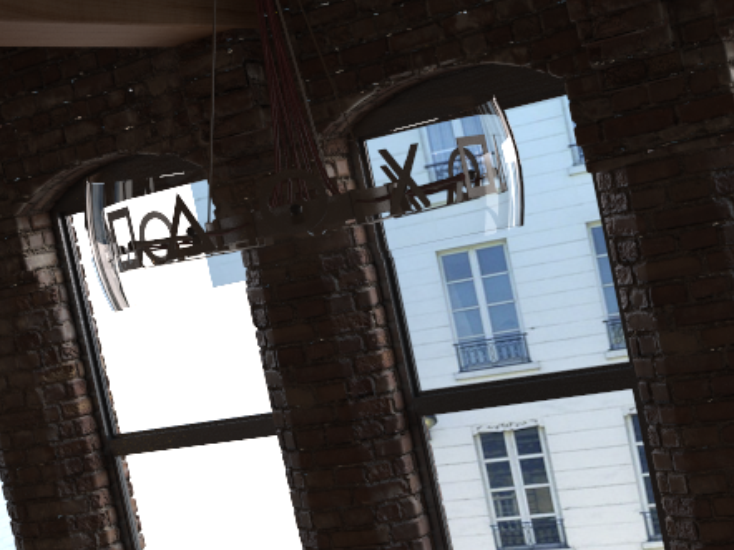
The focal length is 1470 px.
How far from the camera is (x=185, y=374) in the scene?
19.3ft

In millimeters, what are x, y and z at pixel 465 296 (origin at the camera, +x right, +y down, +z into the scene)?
(351, 77, 5203)

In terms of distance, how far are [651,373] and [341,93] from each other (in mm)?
1423

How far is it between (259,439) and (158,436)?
1.60 ft

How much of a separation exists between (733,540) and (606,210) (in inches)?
44.5

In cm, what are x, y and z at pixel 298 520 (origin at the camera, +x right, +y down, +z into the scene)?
(-26, 93, 554)

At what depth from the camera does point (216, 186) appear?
7.74ft

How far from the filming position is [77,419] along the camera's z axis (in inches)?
238

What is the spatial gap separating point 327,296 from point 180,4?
116 cm

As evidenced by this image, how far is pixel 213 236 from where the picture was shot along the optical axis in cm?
237

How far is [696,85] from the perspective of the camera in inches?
175

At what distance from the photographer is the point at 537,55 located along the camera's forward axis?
4690 mm

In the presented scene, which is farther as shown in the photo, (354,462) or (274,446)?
(274,446)

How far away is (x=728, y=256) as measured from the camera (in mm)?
4509

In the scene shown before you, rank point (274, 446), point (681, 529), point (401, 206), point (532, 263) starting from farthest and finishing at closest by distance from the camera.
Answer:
point (274, 446), point (532, 263), point (681, 529), point (401, 206)

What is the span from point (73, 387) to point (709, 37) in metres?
2.99

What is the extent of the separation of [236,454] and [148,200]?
11.4 feet

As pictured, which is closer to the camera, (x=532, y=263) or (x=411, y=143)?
(x=411, y=143)

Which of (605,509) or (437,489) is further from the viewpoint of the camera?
(437,489)

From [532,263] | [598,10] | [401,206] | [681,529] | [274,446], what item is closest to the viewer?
[401,206]

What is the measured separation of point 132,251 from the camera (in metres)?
2.46

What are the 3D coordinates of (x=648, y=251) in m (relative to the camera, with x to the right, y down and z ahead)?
(0.89, -0.07, 4.63)

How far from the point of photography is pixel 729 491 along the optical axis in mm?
4607
